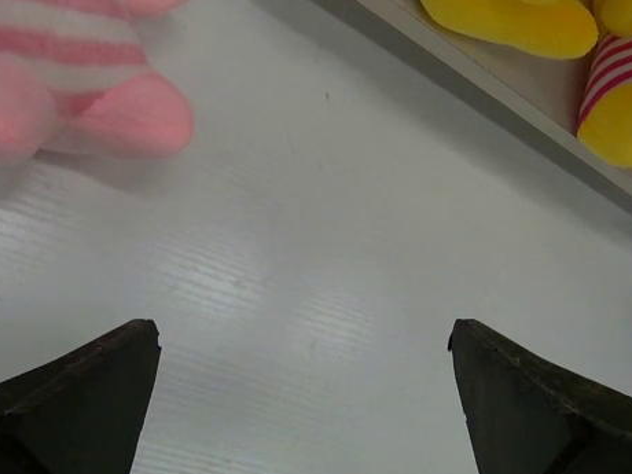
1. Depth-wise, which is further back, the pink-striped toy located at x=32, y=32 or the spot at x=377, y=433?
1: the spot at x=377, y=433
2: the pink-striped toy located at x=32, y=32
1
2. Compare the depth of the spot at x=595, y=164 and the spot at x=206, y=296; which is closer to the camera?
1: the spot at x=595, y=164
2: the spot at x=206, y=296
2
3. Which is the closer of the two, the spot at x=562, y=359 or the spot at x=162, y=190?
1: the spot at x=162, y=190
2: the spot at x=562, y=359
1
